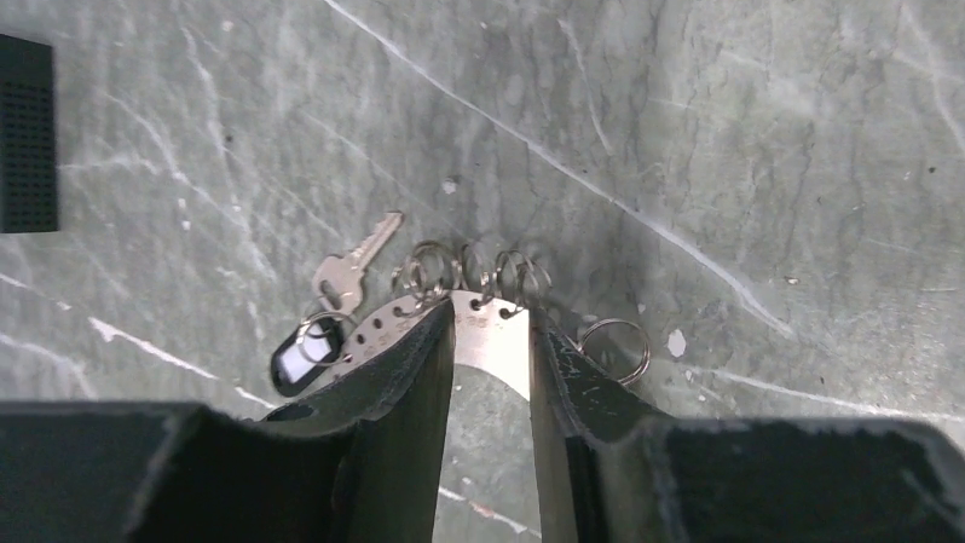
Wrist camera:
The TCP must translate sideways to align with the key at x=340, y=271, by 6 centimetres left.
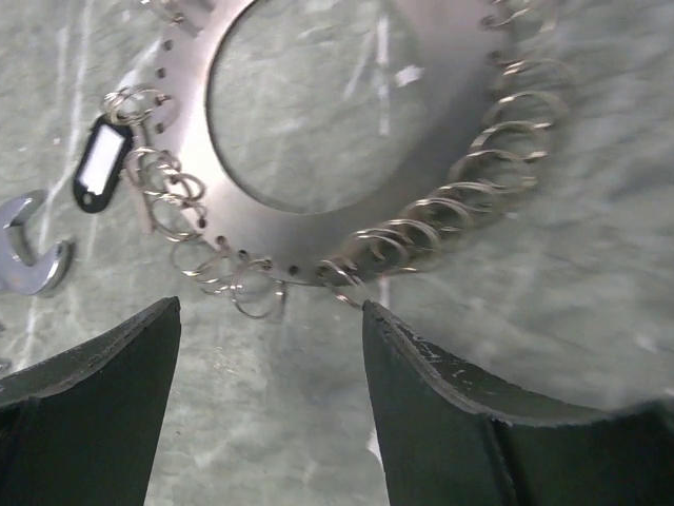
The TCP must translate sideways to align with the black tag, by 8 centimetres left.
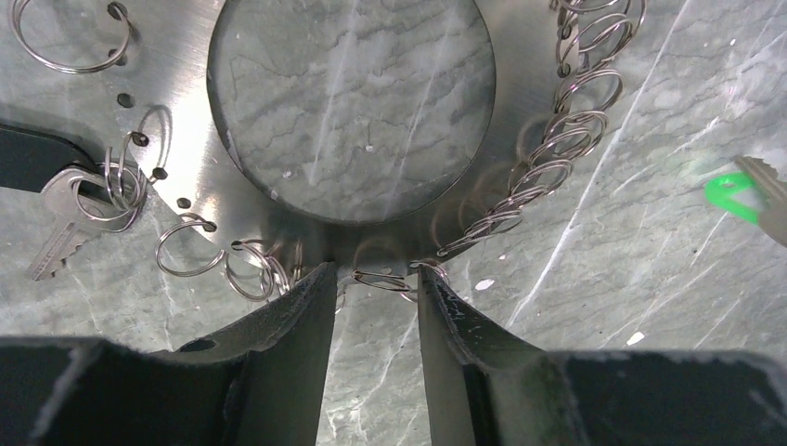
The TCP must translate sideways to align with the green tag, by 14 centimetres right.
